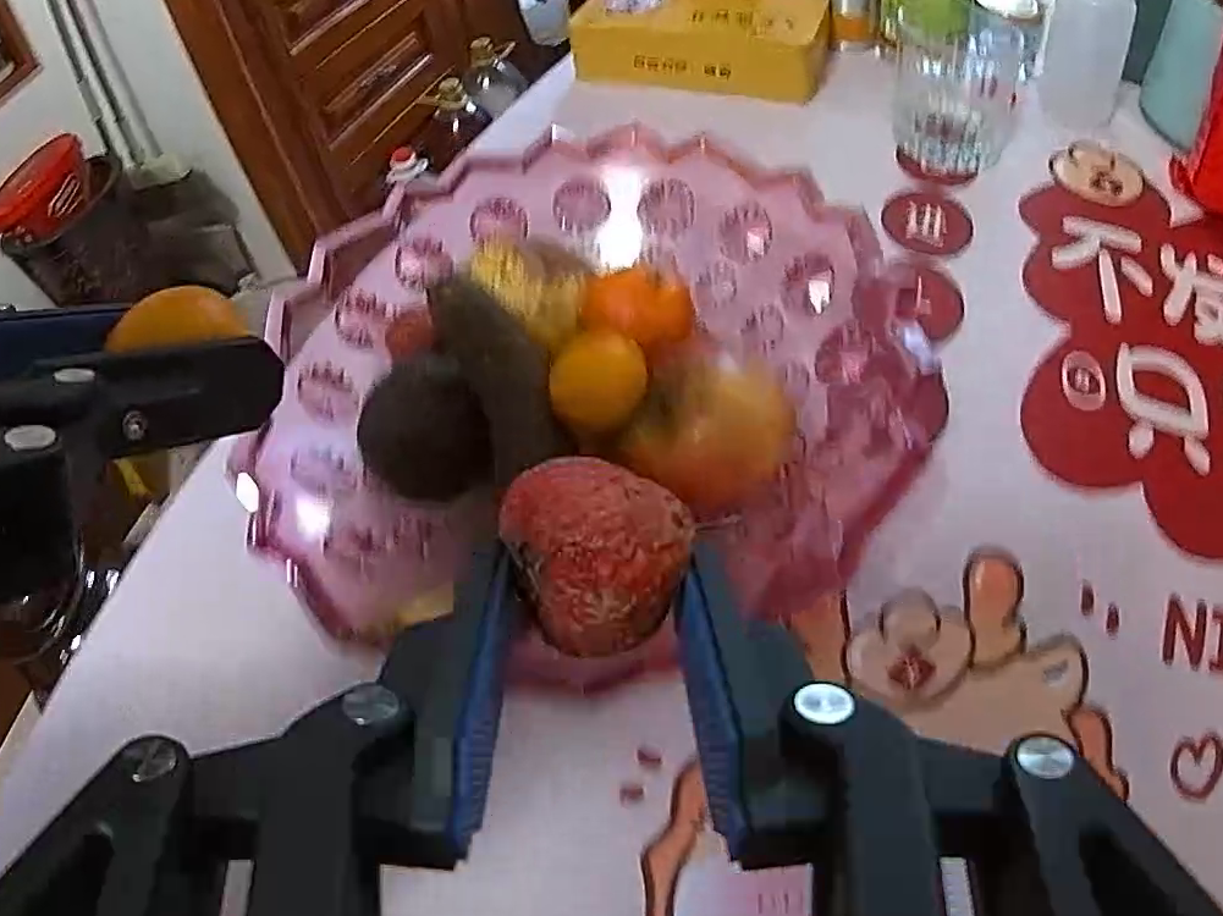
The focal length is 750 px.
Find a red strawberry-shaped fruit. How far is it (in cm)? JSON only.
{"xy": [594, 550], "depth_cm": 10.5}
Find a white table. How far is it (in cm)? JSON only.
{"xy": [1039, 667], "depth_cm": 23.5}
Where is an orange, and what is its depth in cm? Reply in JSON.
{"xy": [178, 315], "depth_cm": 13.9}
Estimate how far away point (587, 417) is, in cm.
25.6
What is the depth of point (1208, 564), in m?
0.24
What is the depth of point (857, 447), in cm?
25.2
